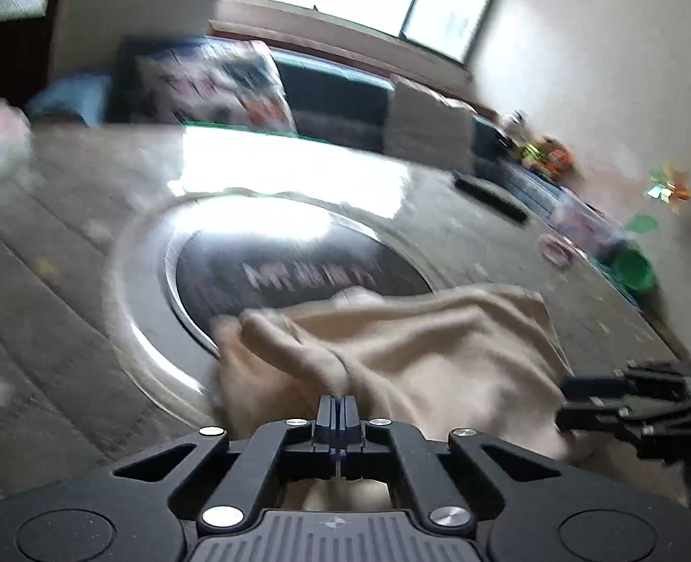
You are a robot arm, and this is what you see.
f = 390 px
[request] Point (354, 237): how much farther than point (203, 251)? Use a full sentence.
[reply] The depth offset of point (354, 237) relative to point (203, 251) is 96 mm.
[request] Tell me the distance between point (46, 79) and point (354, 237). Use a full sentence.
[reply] The 3D distance between point (46, 79) and point (354, 237) comes to 1871 mm.
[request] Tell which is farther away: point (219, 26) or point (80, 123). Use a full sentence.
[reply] Ranking point (219, 26) and point (80, 123) by depth, the farther comes out as point (219, 26).
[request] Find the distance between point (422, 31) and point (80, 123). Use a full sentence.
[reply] A straight line from point (422, 31) to point (80, 123) would be 2571 mm long.
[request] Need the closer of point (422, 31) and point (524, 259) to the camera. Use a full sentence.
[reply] Between point (422, 31) and point (524, 259), the lens is nearest to point (524, 259).
